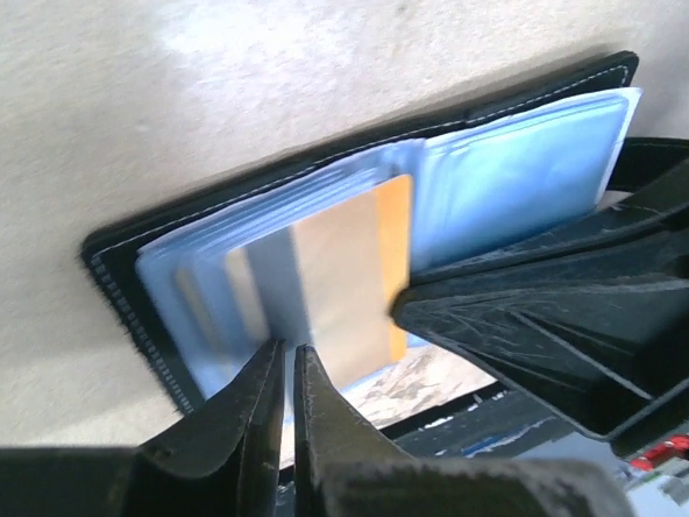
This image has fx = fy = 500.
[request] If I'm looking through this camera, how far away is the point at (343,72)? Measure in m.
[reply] 0.116
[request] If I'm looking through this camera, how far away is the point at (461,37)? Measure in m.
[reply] 0.125
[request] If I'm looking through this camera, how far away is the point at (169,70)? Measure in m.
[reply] 0.096
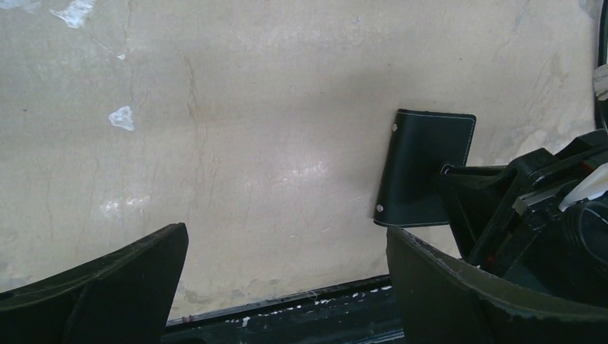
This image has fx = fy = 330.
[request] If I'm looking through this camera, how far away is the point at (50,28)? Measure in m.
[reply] 0.211
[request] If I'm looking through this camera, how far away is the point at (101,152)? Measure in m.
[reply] 0.239
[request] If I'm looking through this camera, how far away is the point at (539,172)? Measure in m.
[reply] 0.170
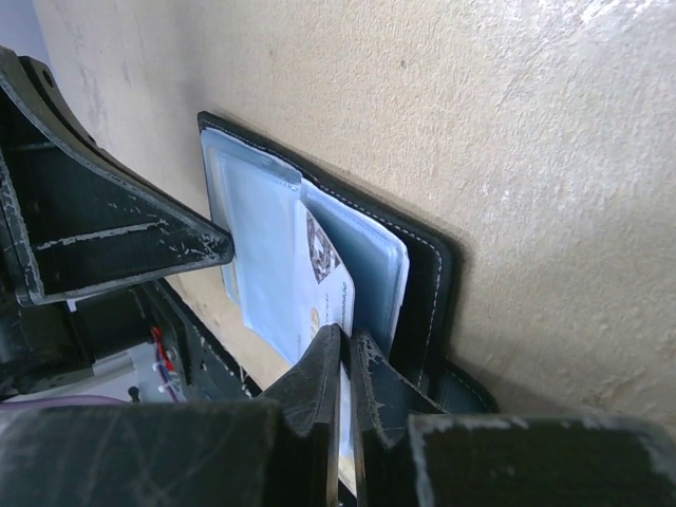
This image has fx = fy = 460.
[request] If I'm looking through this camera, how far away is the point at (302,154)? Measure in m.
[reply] 0.173
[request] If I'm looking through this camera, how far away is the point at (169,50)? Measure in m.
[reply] 0.248
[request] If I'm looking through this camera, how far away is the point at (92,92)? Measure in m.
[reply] 0.436
